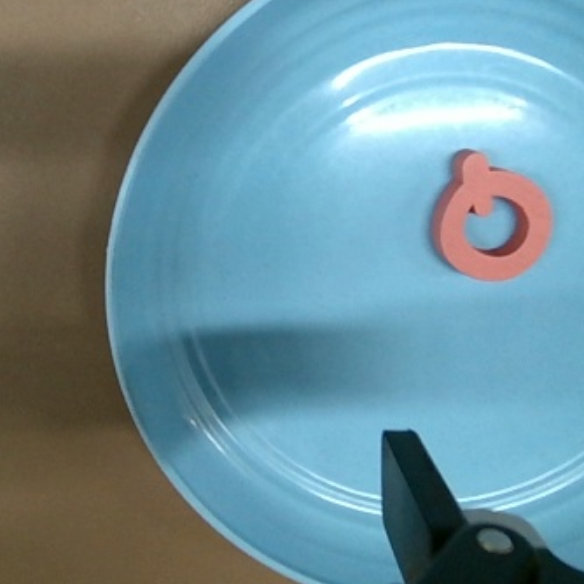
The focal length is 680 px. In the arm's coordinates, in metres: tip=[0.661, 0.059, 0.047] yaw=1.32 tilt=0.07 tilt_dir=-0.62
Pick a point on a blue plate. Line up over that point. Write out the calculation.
Blue plate: pixel (329, 352)
Going straight down, the gripper lands at: (192, 372)
Offset right in the picture ~ 0.041 m
Offset up in the picture ~ 0.003 m
Picture right, in the arm's axes = (cos(yaw), sin(yaw)) = (cos(1.32), sin(1.32)) = (0.248, 0.969)
Picture up, in the arm's axes = (-sin(yaw), cos(yaw)) = (-0.969, 0.248)
Move = offset right * picture right + offset up * picture up = 0.041 * (0.248, 0.969) + 0.003 * (-0.969, 0.248) = (0.007, 0.040) m
Goal = tip + move = (0.661, 0.059) + (0.007, 0.040) = (0.668, 0.099) m
Distance to move = sqrt(0.007**2 + 0.040**2) = 0.041 m
Lined up before the move (within 0.02 m)? 0.041 >= 0.02, so no
